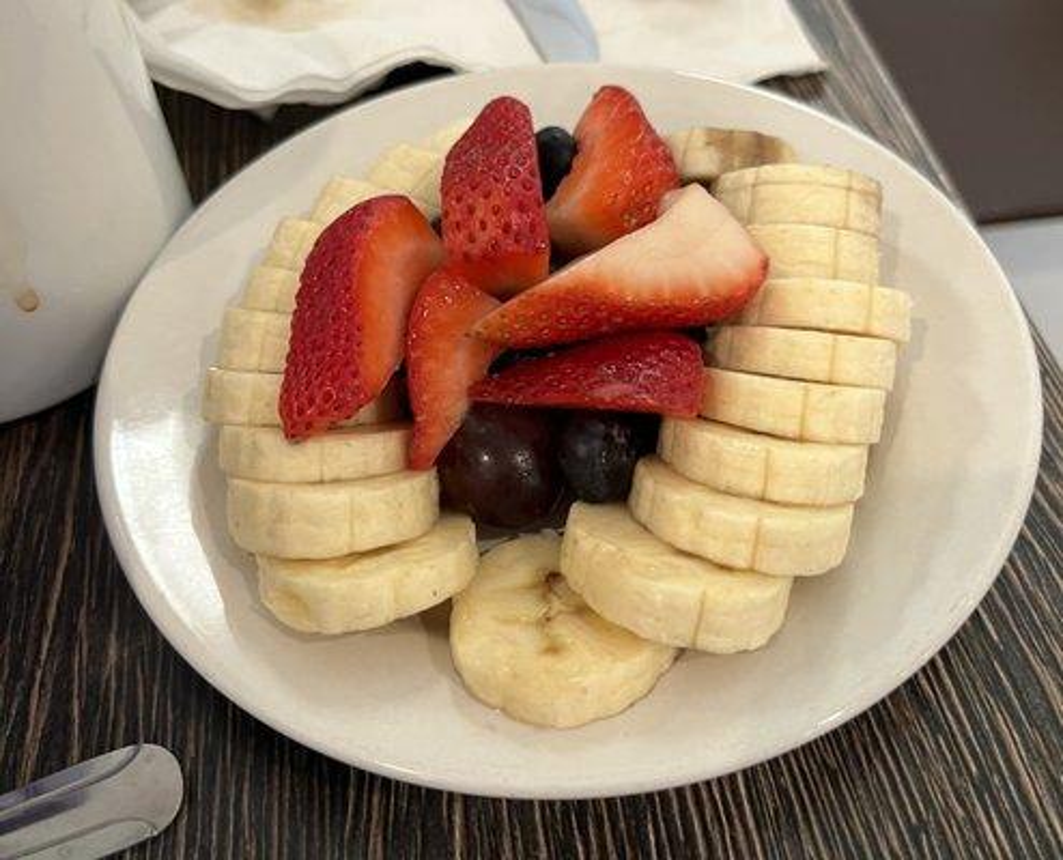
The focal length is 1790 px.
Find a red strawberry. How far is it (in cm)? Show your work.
Pixel: (642, 280)
Opposite edges: (478, 334), (752, 241)
Size in the image = √((752 − 478)² + (334 − 241)²) = 289 px
Physical size ≈ 4.7 cm
Depth = focal length × physical size / size in the image = 1790 × 4.7 / 289 = 29.1 cm
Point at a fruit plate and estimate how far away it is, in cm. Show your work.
Pixel: (702, 699)
Opposite edges: (102, 499), (1031, 467)
Size in the image = √((1031 − 102)² + (499 − 467)²) = 930 px
Physical size ≈ 15.4 cm
Depth = focal length × physical size / size in the image = 1790 × 15.4 / 930 = 29.6 cm
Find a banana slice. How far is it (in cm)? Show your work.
Pixel: (545, 643)
Opposite edges: (465, 590), (633, 701)
Size in the image = √((633 − 465)² + (701 − 590)²) = 201 px
Physical size ≈ 3.2 cm
Depth = focal length × physical size / size in the image = 1790 × 3.2 / 201 = 28.5 cm
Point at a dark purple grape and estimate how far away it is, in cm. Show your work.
Pixel: (502, 467)
Opposite edges: (500, 527), (506, 407)
Size in the image = √((506 − 500)² + (527 − 407)²) = 120 px
Physical size ≈ 2.0 cm
Depth = focal length × physical size / size in the image = 1790 × 2.0 / 120 = 29.8 cm
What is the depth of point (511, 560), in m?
0.299
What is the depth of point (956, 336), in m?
0.318
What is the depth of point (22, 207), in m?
0.305
